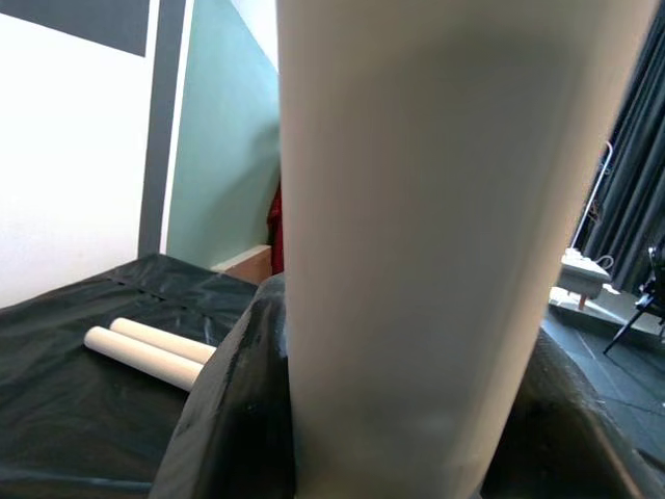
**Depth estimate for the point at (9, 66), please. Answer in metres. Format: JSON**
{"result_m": 0.466}

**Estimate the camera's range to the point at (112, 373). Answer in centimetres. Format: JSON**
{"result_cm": 44.0}

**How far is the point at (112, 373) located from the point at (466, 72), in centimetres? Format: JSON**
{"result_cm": 49.1}

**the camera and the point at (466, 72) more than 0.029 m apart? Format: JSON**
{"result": true}

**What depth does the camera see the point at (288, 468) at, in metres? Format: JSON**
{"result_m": 0.063}

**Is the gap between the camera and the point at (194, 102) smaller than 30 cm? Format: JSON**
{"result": false}

